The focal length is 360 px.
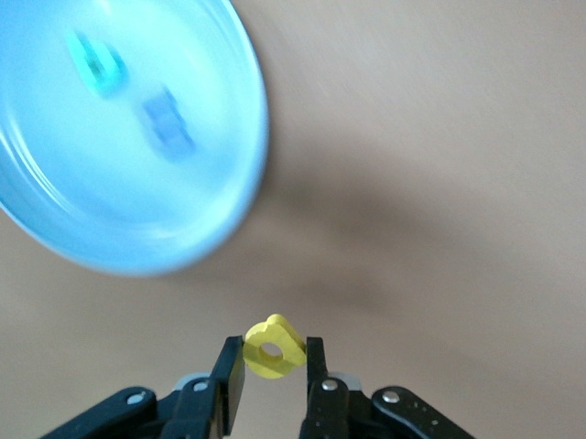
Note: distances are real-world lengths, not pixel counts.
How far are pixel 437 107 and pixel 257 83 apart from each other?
101mm

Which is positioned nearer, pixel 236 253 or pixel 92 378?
pixel 236 253

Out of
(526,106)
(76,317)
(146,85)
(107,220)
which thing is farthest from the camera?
(76,317)

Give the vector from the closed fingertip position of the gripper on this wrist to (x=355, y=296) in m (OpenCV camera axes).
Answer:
(0.051, -0.012, 0.077)

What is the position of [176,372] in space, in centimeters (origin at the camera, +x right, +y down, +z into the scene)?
(-9.7, 12.1, 28.5)

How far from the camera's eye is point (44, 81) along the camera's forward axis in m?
0.220

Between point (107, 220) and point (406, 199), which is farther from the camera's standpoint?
point (107, 220)

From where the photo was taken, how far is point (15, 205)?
0.231 meters

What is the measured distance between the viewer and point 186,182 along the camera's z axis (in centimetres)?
22.6

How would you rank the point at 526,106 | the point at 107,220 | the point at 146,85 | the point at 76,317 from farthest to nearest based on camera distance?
the point at 76,317
the point at 107,220
the point at 146,85
the point at 526,106

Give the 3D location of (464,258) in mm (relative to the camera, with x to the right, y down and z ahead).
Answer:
(106, 22, 223)

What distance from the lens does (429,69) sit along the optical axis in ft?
0.636

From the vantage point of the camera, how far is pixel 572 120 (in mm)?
191

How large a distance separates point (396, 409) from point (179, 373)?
0.754 feet

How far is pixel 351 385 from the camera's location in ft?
0.471

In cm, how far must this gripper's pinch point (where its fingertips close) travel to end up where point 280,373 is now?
1.4

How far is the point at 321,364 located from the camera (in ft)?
0.440

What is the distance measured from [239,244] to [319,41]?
134mm

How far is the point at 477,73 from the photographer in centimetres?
19.1

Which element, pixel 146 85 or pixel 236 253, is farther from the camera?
pixel 236 253

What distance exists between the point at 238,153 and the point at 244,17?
75mm

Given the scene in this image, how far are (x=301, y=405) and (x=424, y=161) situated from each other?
0.205 metres

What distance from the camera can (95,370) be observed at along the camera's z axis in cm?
29.6

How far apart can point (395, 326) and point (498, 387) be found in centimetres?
8.7

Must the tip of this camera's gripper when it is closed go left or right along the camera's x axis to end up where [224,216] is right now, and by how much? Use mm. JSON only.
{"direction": "left", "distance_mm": 32}

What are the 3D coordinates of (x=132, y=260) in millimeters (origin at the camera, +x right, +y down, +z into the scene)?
(-108, 24, 233)

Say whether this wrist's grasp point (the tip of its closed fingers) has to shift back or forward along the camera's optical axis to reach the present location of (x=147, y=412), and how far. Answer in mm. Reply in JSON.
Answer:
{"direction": "back", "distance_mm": 58}
